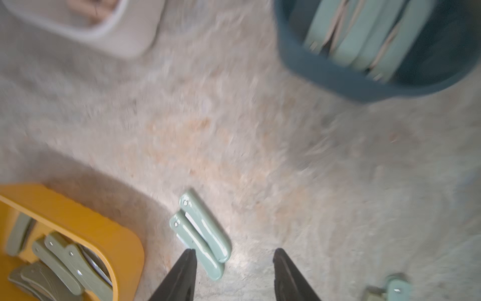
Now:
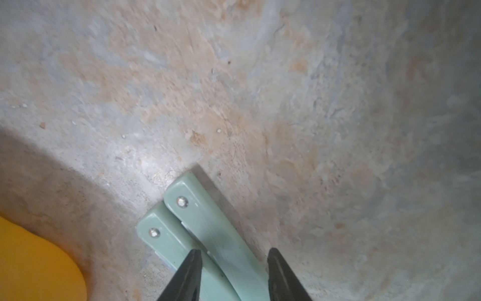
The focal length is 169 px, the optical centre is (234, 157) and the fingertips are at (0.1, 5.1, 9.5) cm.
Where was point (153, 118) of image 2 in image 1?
[175, 166]
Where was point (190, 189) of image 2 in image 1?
[188, 197]
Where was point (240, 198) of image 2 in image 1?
[212, 196]
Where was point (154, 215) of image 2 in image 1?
[176, 216]
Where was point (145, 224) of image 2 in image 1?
[172, 220]
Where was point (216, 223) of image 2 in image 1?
[201, 214]
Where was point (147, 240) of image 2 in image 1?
[173, 228]
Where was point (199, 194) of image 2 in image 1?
[192, 199]
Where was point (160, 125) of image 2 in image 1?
[177, 168]
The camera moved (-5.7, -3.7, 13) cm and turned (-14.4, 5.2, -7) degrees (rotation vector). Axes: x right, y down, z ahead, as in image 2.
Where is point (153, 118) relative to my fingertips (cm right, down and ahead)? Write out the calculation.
In image 1: (175, 166)
Lens distortion: small
Without the rotation = (175, 166) rotated by (14.4, -5.2, 7) degrees = (157, 114)
Parallax in x = 157 − 153 = 4 px, too small to triangulate
Depth by eye ≈ 9.3 cm
Right of the camera ≈ -4.5 cm
Down from the camera ≈ -2.0 cm
Offset = (right, down, depth) − fingertips = (-4.5, -2.0, 9.3) − (0.1, 5.1, 9.5) = (-4.6, -7.1, -0.2) cm
Between the fingers? no
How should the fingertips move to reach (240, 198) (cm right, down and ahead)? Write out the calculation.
In image 1: (212, 196)
Lens distortion: small
Without the rotation = (212, 196) rotated by (14.4, -5.2, 7) degrees = (195, 149)
Parallax in y = 149 − 198 = -49 px
Pixels from centre = 149 − 157 = -8 px
Depth = (focal length × move down − pixels from centre × move ahead) ÷ parallax = (169 × (-3.7) − (-8) × 13) ÷ (-49) = (-625.3 − (-104)) ÷ (-49) = -521.3 ÷ (-49) = 10.6 cm
Right of the camera ≈ 0.4 cm
Down from the camera ≈ 2.4 cm
Offset = (right, down, depth) − fingertips = (0.4, 2.4, 10.6) − (0.1, 5.1, 9.5) = (0.3, -2.7, 1.1) cm
Between the fingers? no
